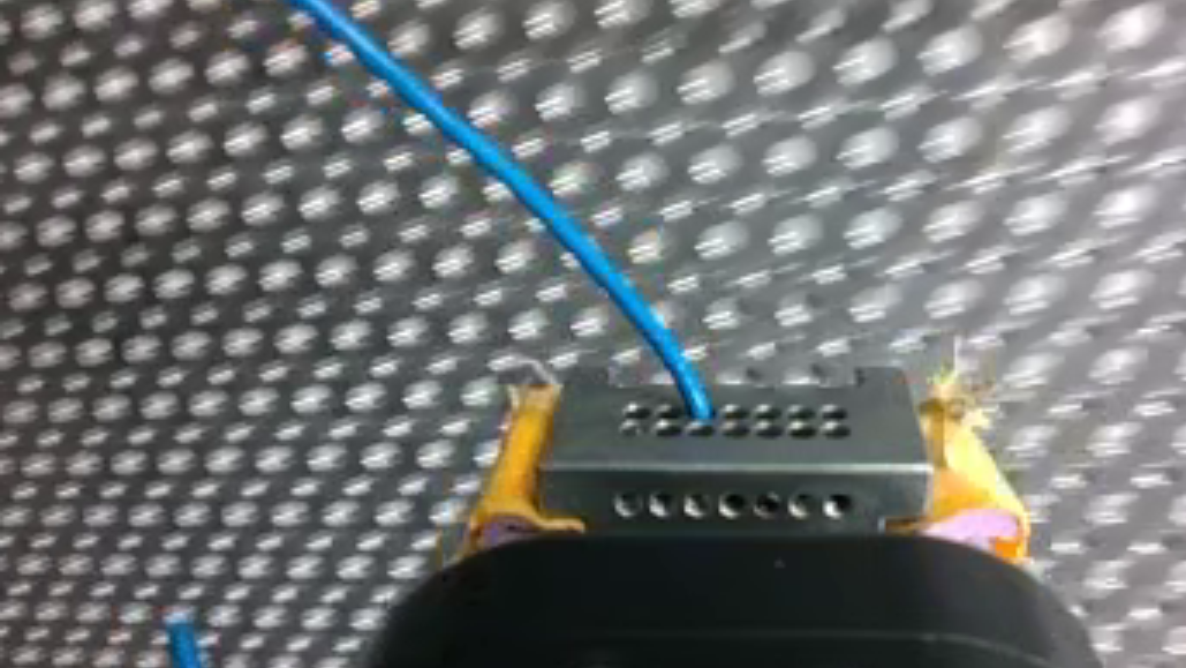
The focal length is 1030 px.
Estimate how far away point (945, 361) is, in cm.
27.4
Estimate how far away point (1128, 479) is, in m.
0.27
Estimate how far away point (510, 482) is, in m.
0.12
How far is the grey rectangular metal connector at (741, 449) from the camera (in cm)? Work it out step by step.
Actual size ≈ 4.3 cm
Edges: (548, 449), (924, 449)
Size in the image = 924 - 548 = 376 px
Depth = focal length · actual size / size in the image = 1030 · 4.3 / 376 = 11.8 cm
